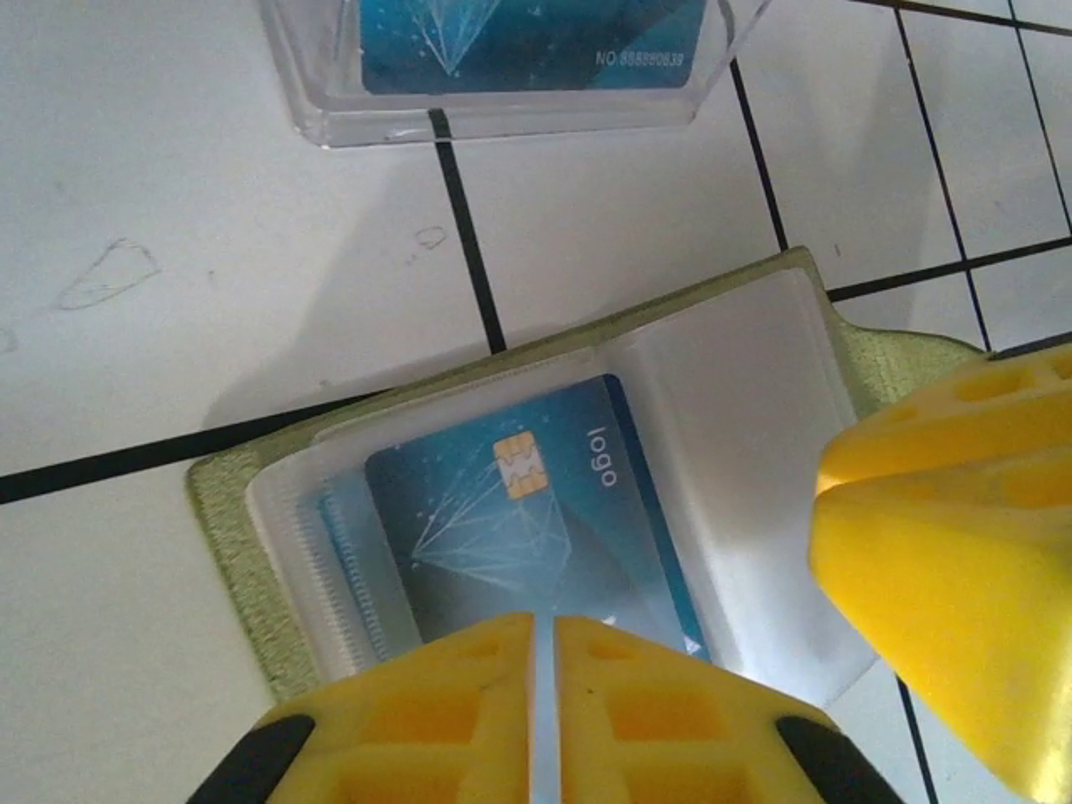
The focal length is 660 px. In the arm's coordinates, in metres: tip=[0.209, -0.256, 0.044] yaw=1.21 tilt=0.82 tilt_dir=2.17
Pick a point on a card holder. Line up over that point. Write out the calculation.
Card holder: pixel (226, 503)
Where the gripper would land: (468, 626)
Error right in the picture ≈ -0.039 m
Error up in the picture ≈ 0.021 m
Picture right, in the arm's axes = (cos(yaw), sin(yaw)) = (cos(1.21), sin(1.21)) = (0.353, 0.936)
Picture up, in the arm's axes = (-sin(yaw), cos(yaw)) = (-0.936, 0.353)
Move = error right × picture right + error up × picture up = -0.039 × (0.353, 0.936) + 0.021 × (-0.936, 0.353) = (-0.033, -0.029) m
New position = tip + move = (0.209, -0.256) + (-0.033, -0.029) = (0.176, -0.285) m
Length of the move = √((-0.033)² + (-0.029)²) = 0.044 m
Already lined up (within 0.02 m)? 0.044 ≥ 0.02, so no
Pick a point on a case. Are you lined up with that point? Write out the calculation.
Case: pixel (505, 114)
Where the gripper would land: (468, 626)
Error right in the picture ≈ 0.010 m
Error up in the picture ≈ 0.105 m
Picture right, in the arm's axes = (cos(yaw), sin(yaw)) = (cos(1.21), sin(1.21)) = (0.353, 0.936)
Picture up, in the arm's axes = (-sin(yaw), cos(yaw)) = (-0.936, 0.353)
Move = error right × picture right + error up × picture up = 0.010 × (0.353, 0.936) + 0.105 × (-0.936, 0.353) = (-0.095, 0.046) m
New position = tip + move = (0.209, -0.256) + (-0.095, 0.046) = (0.114, -0.210) m
Length of the move = √((-0.095)² + 0.046²) = 0.106 m
Lined up (within 0.02 m)? 0.106 ≥ 0.02, so no
